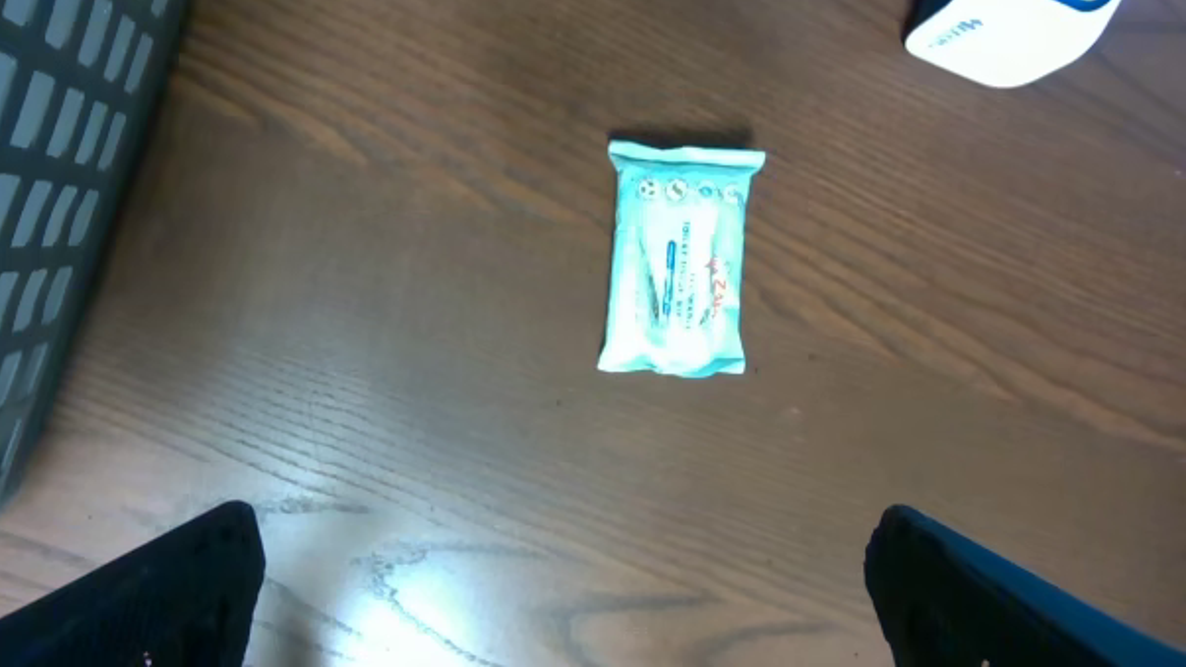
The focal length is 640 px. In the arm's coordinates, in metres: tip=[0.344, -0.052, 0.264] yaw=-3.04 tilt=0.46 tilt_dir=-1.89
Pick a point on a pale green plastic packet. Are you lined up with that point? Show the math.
Pale green plastic packet: at (671, 331)
Where the gripper would land: (463, 353)
Offset right in the image: about 0.114 m
Offset up in the image: about 0.015 m
Image right, in the arm's axes = (cos(yaw), sin(yaw)) = (cos(-3.04), sin(-3.04)) = (-0.995, -0.101)
Image up, in the arm's axes = (-sin(yaw), cos(yaw)) = (0.101, -0.995)
Move = offset right * image right + offset up * image up = 0.114 * (-0.995, -0.101) + 0.015 * (0.101, -0.995) = (-0.112, -0.026) m
Target = tip + move = (0.344, -0.052) + (-0.112, -0.026) = (0.232, -0.078) m
Distance to move = sqrt((-0.112)^2 + (-0.026)^2) = 0.115 m
Lined up (within 0.02 m)? 0.115 >= 0.02, so no
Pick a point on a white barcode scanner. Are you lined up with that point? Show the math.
White barcode scanner: at (1013, 14)
Where the gripper would land: (463, 353)
Offset right in the image: about 0.298 m
Offset up in the image: about 0.192 m
Image right, in the arm's axes = (cos(yaw), sin(yaw)) = (cos(-3.04), sin(-3.04)) = (-0.995, -0.101)
Image up, in the arm's axes = (-sin(yaw), cos(yaw)) = (0.101, -0.995)
Move = offset right * image right + offset up * image up = 0.298 * (-0.995, -0.101) + 0.192 * (0.101, -0.995) = (-0.277, -0.221) m
Target = tip + move = (0.344, -0.052) + (-0.277, -0.221) = (0.067, -0.273) m
Distance to move = sqrt((-0.277)^2 + (-0.221)^2) = 0.354 m
Lined up (within 0.02 m)? 0.354 >= 0.02, so no
